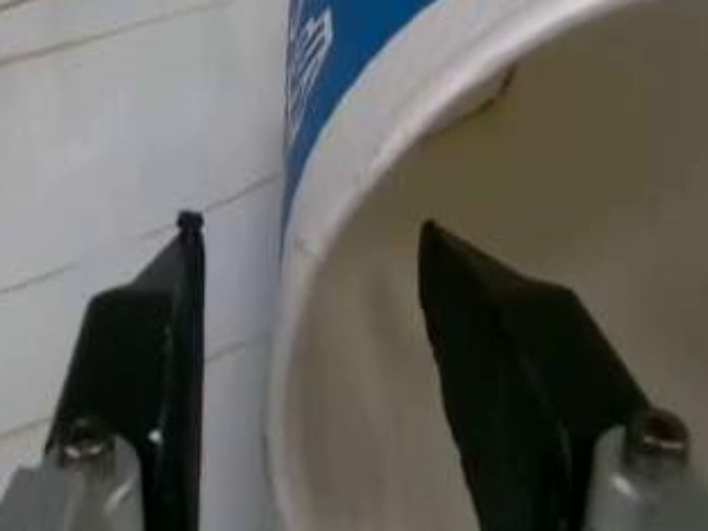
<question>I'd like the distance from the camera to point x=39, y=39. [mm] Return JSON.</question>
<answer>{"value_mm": 239}</answer>
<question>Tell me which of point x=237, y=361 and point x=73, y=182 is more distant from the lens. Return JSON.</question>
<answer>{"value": "point x=73, y=182"}</answer>
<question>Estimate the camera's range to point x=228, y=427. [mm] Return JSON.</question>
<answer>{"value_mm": 154}</answer>
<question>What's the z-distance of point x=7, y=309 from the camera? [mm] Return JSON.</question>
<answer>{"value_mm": 174}</answer>
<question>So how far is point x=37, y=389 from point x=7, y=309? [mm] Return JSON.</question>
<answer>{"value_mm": 23}</answer>
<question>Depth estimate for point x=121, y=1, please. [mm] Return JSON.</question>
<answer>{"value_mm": 249}</answer>
